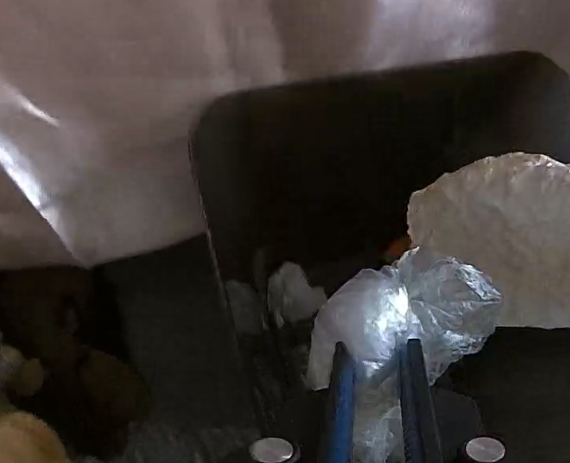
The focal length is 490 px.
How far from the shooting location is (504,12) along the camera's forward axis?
178 millimetres

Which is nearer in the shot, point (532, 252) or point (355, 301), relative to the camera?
point (355, 301)

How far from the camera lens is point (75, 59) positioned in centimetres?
15.9

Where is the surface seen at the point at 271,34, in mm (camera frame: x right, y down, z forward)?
(-7, -73, 174)

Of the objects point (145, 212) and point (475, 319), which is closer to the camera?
point (475, 319)

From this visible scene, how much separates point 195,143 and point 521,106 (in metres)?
0.167

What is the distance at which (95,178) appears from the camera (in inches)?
8.60

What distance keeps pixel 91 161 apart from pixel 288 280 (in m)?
0.210

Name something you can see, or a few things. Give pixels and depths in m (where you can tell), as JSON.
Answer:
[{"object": "crumpled clear plastic wad", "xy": [402, 310]}, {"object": "black bin", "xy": [378, 136], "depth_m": 0.260}]

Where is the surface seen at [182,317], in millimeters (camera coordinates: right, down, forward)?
(-82, 67, 379)

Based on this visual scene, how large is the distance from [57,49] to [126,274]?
0.797ft

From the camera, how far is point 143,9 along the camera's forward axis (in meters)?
0.147

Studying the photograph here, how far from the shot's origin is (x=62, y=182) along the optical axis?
0.211 metres

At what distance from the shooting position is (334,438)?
3.17 inches

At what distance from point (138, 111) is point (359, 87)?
0.099m

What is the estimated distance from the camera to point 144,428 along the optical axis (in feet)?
1.193

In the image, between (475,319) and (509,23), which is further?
(509,23)

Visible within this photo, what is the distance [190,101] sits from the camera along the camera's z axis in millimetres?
198
